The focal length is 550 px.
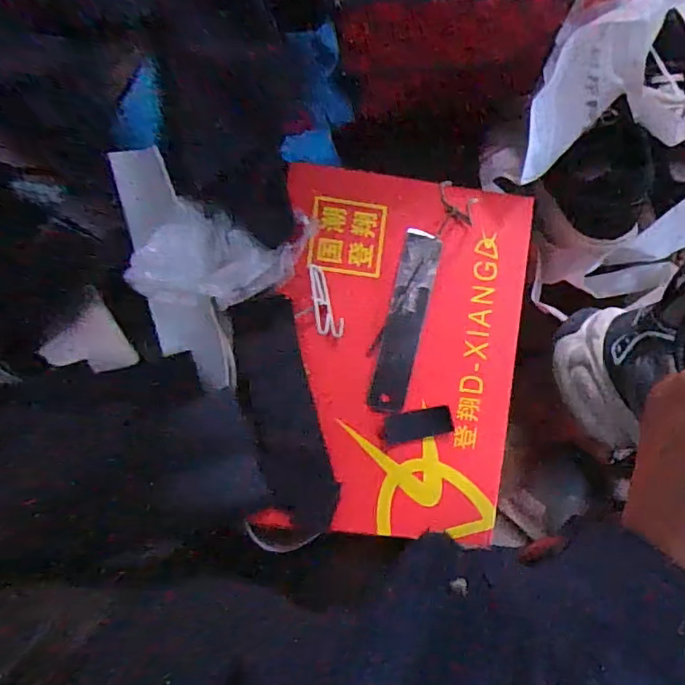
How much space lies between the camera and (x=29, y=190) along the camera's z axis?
45.6 centimetres

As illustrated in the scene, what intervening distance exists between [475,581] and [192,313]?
0.33m

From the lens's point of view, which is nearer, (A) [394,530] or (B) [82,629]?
(B) [82,629]

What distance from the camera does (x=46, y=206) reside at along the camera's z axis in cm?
47.2

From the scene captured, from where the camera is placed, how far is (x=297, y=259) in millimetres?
486

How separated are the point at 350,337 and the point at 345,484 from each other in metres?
0.13

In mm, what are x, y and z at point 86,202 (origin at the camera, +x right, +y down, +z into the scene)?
(-203, -108, 507)

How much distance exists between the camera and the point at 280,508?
482mm

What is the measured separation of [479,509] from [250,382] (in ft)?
0.74

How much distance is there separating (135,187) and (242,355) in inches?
5.56

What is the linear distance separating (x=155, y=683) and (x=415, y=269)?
1.226ft

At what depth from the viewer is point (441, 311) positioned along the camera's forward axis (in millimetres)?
484

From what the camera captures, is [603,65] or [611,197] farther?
[611,197]

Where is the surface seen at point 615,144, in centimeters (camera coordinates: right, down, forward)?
(26.1, -18.6, 52.4)

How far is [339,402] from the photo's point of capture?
47.5 cm

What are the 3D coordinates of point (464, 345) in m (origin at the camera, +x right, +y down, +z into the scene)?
(0.109, 0.004, 0.480)

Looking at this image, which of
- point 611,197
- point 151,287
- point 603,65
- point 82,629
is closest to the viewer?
point 82,629

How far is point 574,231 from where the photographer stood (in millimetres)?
545

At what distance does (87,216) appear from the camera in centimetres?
50.9

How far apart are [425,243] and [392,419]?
0.508ft

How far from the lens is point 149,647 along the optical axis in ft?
1.24

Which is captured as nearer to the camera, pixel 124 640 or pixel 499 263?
pixel 124 640

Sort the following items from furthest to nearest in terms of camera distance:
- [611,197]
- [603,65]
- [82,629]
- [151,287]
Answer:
[611,197], [603,65], [151,287], [82,629]
